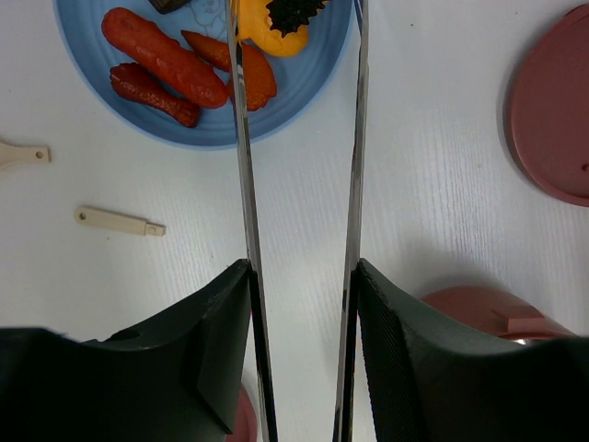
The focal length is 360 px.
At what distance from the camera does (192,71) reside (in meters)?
0.237

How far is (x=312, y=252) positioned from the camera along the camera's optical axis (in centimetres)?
29.1

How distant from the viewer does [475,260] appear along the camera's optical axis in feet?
0.945

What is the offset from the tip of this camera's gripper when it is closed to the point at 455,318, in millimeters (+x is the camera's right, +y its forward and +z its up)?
(99, 80, -43)

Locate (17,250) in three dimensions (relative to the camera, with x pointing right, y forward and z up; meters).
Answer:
(-0.236, 0.298, -0.025)

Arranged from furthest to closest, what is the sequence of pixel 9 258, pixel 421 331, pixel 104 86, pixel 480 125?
1. pixel 9 258
2. pixel 480 125
3. pixel 104 86
4. pixel 421 331

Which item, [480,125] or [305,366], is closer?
[480,125]

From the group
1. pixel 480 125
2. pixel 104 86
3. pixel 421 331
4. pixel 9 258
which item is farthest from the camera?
pixel 9 258

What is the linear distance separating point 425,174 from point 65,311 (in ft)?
1.056

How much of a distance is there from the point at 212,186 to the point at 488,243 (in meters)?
0.224

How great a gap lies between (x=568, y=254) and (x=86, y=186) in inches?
15.35

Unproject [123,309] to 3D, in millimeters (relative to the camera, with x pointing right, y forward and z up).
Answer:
(-150, 306, -75)

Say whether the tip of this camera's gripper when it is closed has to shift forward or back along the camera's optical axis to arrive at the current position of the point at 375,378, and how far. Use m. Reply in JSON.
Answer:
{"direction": "back", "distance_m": 0.042}

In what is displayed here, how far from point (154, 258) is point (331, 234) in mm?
147

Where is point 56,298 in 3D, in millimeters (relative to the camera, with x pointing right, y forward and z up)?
(-209, 306, -66)

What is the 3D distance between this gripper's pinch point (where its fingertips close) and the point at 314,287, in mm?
152

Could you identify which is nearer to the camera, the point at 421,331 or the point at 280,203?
the point at 421,331

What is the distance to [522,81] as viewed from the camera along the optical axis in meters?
0.256

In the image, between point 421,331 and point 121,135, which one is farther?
point 121,135

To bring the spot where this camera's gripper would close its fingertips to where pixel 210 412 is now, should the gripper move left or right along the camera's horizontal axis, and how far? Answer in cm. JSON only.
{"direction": "left", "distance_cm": 2.2}

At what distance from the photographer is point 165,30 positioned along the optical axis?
255 mm

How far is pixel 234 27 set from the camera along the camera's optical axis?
24.4 centimetres

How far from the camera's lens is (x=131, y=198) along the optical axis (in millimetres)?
287

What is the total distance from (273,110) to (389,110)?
3.41 inches

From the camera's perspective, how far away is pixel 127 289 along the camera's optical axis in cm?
30.2

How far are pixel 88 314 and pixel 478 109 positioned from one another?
0.358 meters

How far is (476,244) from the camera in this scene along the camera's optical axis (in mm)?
286
